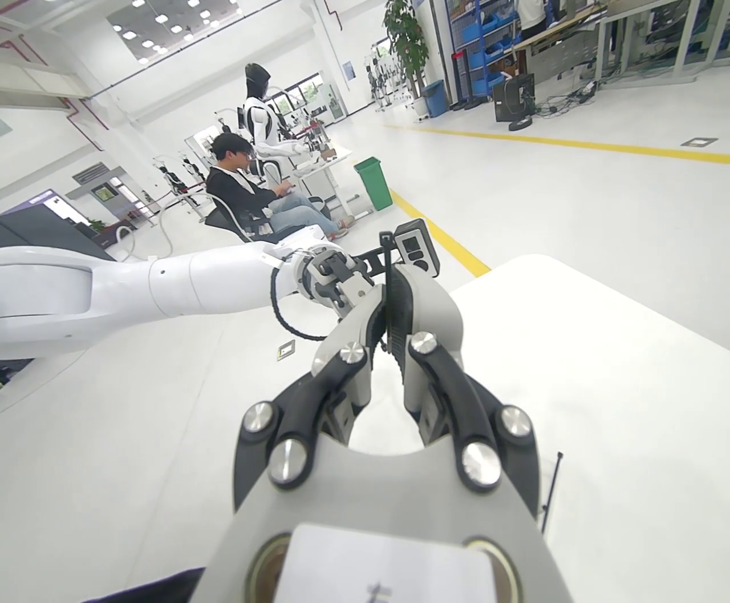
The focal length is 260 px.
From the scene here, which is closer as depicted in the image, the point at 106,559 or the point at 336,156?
the point at 106,559

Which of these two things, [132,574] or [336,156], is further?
[336,156]

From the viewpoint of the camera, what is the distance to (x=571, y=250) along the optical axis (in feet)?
4.518

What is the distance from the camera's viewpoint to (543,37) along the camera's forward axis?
2.883m

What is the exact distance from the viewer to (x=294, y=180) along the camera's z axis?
2580mm

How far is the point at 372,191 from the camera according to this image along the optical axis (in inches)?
100.26

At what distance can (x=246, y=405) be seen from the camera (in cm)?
144.5

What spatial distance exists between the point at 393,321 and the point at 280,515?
7.0 cm

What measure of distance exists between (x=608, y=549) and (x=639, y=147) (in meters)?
2.591

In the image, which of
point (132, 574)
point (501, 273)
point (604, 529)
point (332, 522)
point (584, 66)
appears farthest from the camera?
point (584, 66)

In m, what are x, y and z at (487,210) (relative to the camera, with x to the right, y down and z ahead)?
(0.777, -0.548, 1.949)

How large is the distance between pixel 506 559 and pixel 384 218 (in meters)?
2.476

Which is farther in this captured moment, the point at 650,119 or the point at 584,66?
the point at 584,66

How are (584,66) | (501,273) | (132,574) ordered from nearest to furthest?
(501,273)
(132,574)
(584,66)

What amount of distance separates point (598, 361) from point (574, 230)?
1.440 metres

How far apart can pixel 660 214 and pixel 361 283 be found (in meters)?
1.878

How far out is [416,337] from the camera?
0.280ft

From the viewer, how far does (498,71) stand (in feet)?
12.323

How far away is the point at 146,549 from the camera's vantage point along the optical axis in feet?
3.496

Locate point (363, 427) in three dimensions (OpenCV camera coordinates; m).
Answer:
(-0.037, 0.228, 0.394)

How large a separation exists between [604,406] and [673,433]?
0.058 m

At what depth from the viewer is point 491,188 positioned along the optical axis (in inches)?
85.25

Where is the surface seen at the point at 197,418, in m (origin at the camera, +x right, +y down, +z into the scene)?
(-1.125, 0.808, 1.504)
